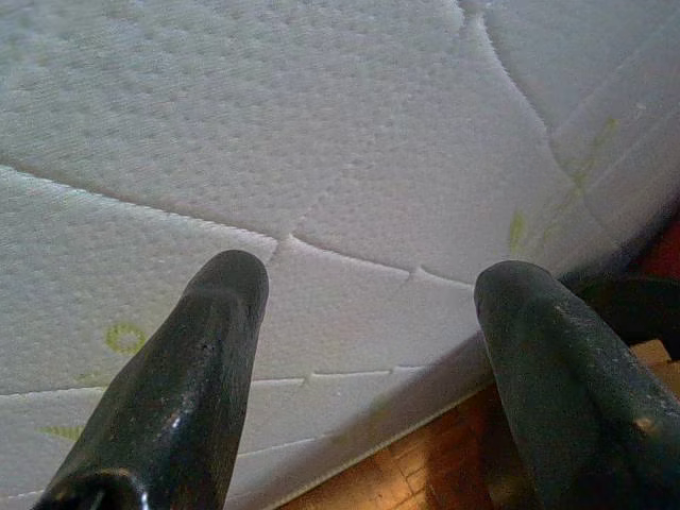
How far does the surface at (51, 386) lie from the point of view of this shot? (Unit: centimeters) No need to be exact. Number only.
19
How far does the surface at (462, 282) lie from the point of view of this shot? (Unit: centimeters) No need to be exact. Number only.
32
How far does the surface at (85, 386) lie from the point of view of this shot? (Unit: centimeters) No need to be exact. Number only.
20
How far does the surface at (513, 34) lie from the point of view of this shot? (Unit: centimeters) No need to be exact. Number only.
16
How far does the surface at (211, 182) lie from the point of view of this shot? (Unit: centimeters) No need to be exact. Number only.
15
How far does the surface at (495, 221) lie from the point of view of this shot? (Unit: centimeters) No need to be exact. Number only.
27
